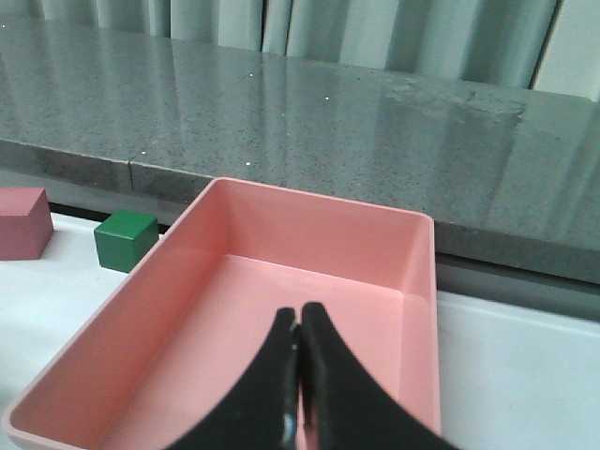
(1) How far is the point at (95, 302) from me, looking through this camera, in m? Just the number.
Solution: 0.476
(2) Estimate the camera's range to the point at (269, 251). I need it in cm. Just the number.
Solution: 54.0
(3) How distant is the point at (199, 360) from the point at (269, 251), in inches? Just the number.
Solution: 6.4
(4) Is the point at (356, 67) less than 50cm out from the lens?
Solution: no
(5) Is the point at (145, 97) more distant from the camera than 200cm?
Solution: no
